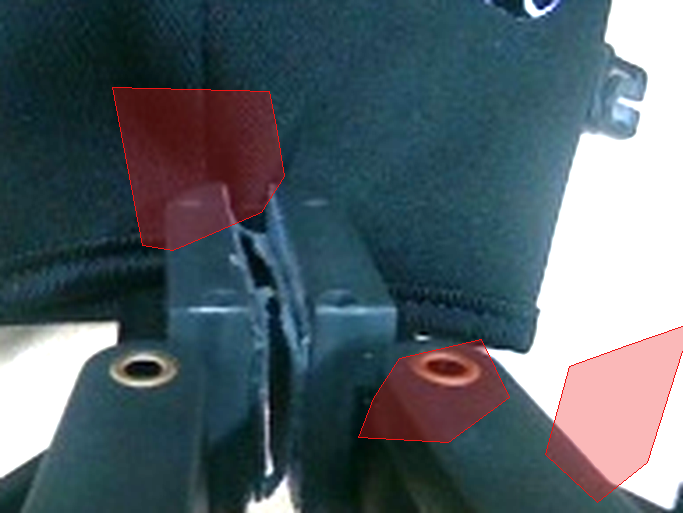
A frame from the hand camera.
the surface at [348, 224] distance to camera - 3.6 inches
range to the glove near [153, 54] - 3.6 inches
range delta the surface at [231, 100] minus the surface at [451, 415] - 1.0 inches
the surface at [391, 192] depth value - 3.9 inches
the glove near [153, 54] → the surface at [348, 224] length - 1.2 inches
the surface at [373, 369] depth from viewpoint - 3.1 inches
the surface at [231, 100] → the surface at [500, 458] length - 2.1 inches
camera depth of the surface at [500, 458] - 2.6 inches
